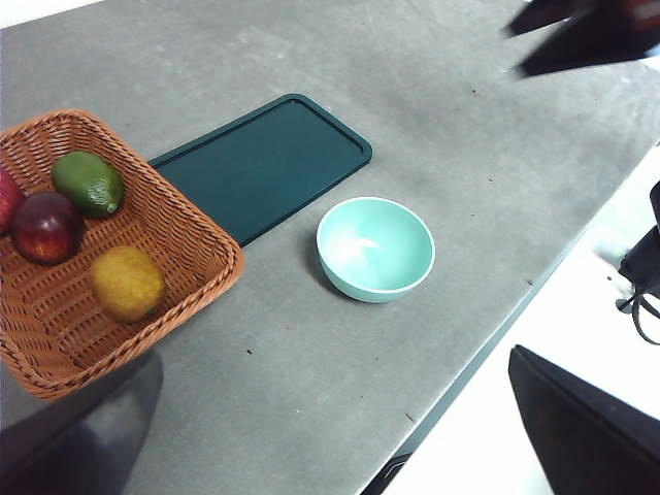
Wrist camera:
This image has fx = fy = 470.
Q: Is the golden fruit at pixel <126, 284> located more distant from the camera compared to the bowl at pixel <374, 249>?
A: nope
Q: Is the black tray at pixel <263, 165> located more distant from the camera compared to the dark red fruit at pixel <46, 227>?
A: yep
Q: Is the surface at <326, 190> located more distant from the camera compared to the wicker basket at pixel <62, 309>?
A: yep
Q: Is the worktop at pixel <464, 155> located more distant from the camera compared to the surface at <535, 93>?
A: nope
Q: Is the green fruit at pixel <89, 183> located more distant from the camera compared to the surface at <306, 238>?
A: nope
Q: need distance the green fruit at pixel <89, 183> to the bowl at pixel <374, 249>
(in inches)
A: 11.6
